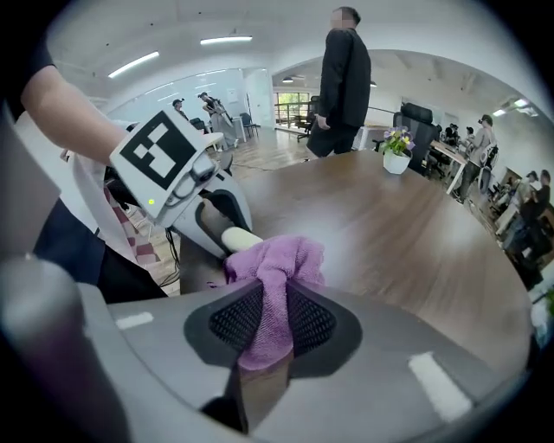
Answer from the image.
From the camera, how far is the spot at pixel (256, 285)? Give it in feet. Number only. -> 0.3
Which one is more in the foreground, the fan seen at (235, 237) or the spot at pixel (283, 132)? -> fan seen at (235, 237)
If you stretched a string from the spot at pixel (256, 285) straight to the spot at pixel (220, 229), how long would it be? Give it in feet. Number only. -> 0.6
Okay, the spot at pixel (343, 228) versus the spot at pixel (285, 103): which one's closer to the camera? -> spot at pixel (343, 228)
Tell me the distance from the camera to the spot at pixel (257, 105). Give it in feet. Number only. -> 14.1
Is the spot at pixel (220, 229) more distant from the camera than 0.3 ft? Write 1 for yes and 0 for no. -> 1
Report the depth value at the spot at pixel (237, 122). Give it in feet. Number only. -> 11.0
